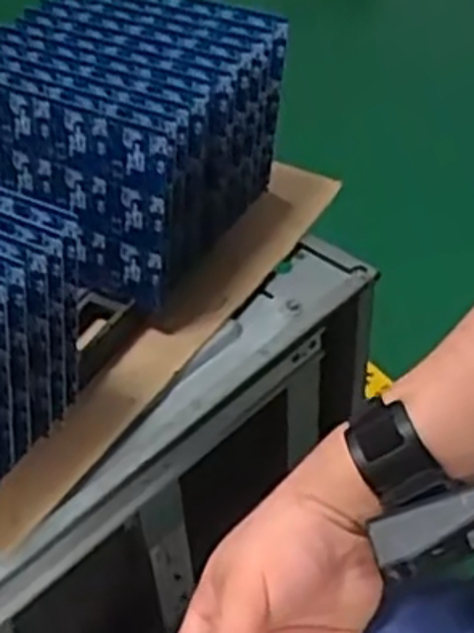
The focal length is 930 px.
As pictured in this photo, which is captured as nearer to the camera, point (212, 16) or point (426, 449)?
point (426, 449)

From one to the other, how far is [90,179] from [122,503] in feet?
0.74

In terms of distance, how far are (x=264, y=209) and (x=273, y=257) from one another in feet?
0.17

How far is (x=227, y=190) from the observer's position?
71.7 centimetres

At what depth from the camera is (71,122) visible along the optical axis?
2.104 ft

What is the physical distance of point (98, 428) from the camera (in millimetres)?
624

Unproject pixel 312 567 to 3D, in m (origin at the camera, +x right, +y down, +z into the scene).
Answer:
(0.037, 0.124, 0.453)

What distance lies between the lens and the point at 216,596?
1.521 ft

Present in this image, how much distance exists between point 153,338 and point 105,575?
0.596 feet

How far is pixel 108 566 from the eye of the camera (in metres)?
0.67

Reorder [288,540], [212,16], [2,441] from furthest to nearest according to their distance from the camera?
1. [212,16]
2. [2,441]
3. [288,540]

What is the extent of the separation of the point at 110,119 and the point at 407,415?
0.30 m

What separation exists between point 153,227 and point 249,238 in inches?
5.47

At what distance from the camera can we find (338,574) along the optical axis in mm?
473

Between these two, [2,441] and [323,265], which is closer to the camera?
[2,441]

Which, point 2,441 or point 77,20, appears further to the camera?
point 77,20

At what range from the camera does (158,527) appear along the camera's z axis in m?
0.69

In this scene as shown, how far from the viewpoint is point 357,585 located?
1.567 feet

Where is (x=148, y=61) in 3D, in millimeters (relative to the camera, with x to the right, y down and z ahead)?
(-64, -181, 676)

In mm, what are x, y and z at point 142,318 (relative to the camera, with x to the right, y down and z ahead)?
(-70, 2, 686)

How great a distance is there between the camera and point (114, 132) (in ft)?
2.06

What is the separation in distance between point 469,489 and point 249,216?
1.260 feet

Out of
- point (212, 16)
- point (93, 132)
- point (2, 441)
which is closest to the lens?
point (2, 441)
